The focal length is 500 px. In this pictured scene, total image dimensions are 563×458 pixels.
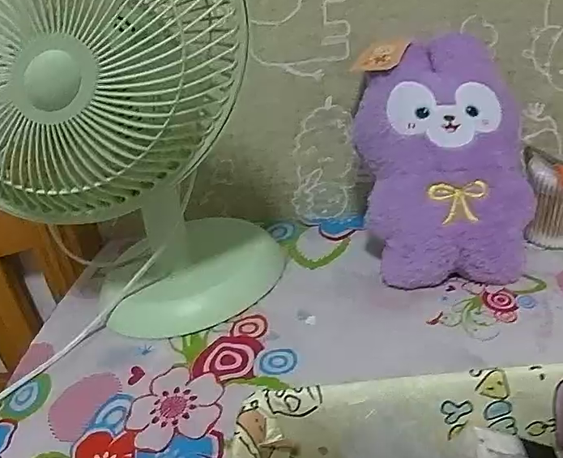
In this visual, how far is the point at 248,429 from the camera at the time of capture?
155 mm

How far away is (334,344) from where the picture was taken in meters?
0.34

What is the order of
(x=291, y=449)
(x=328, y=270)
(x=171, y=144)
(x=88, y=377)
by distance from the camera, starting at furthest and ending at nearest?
1. (x=328, y=270)
2. (x=88, y=377)
3. (x=171, y=144)
4. (x=291, y=449)

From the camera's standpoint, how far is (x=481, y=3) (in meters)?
0.41

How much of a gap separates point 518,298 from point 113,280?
0.35 metres

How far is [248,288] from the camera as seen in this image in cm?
40.2

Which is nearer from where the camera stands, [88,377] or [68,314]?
[88,377]

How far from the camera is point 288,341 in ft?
1.15

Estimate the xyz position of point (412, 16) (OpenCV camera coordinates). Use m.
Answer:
(0.106, -0.203, 0.425)

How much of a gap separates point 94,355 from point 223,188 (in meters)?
0.22

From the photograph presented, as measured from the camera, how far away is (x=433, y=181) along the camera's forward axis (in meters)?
0.36

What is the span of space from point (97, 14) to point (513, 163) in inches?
12.47

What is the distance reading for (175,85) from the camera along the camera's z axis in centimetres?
27.6

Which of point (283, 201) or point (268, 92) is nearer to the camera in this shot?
point (268, 92)

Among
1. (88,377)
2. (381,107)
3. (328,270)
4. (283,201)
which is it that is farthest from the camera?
(283,201)

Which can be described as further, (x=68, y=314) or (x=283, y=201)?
(x=283, y=201)

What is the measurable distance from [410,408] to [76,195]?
243mm

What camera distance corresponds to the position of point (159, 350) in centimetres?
36.6

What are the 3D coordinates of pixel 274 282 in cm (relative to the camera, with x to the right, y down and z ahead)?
(-0.6, 4.4, 41.8)

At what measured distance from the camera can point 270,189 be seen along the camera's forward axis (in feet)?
1.71

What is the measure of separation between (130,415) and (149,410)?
0.01 meters

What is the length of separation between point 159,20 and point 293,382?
234 millimetres

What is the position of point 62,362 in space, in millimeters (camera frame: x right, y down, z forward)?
(-184, 95, 373)
